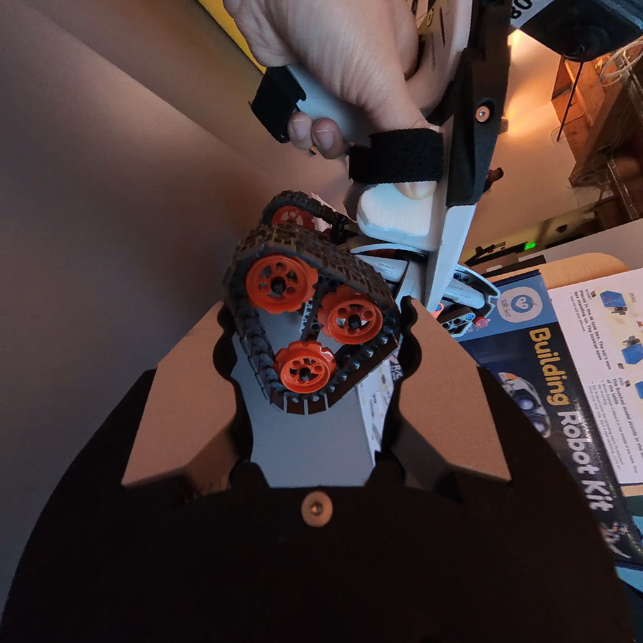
What is the true 3D distance from pixel 619,540 to pixel 468,419?
Answer: Around 395 millimeters.
Any idea how far pixel 361,465 is from pixel 637,597?
Answer: Around 1894 millimeters.
What's the depth of pixel 361,465 in this frame?
Answer: Around 299 millimeters.
If I'm looking through this camera, how far away is pixel 577,40?
Answer: Around 141 millimeters.
distance from camera to pixel 468,419?
Answer: Around 71 millimeters.
How far away from the viewer does pixel 639,99 sit?
Answer: Around 3084 millimeters.
Could you estimate how far pixel 637,597 is from the camera?
Answer: Around 1169 millimeters.
